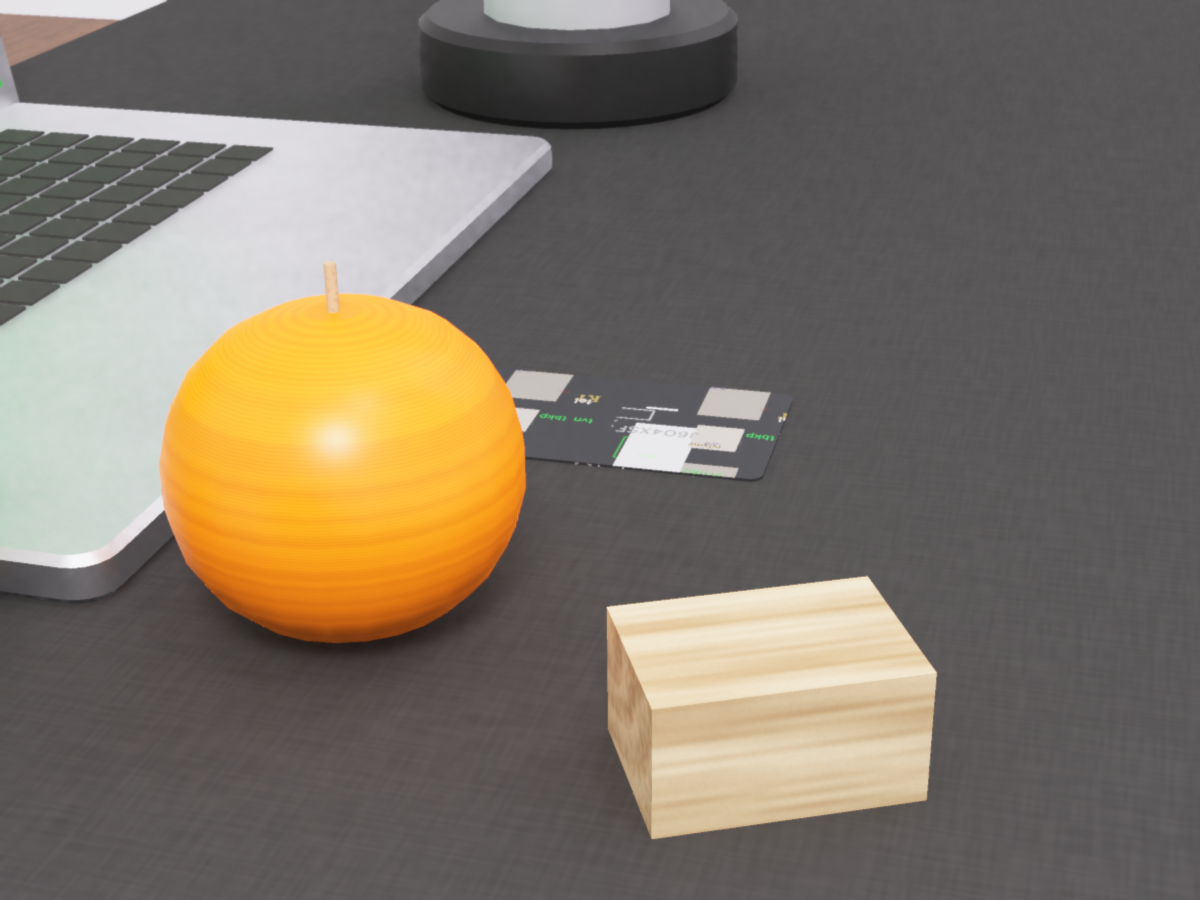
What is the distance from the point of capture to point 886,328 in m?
0.548

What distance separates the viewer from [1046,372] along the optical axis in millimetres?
517

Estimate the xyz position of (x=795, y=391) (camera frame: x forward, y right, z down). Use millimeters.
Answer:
(506, 53, -16)

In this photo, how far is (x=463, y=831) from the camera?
329 mm

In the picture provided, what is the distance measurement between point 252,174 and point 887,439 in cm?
28.3

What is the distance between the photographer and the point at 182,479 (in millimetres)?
362

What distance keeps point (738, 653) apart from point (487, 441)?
0.227 feet

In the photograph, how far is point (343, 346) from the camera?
1.177ft

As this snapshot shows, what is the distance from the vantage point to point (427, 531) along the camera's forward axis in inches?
14.04

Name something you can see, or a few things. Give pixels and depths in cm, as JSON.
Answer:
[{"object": "card", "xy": [647, 424], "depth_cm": 48.6}]

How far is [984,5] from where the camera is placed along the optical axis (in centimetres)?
96.0

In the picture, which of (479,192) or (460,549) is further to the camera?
(479,192)

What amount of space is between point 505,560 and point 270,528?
81 mm

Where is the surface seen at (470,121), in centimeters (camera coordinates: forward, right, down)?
(76.4, -5.3, -13.6)

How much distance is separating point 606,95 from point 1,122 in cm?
23.8

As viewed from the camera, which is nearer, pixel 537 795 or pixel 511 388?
pixel 537 795

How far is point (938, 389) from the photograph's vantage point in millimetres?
507
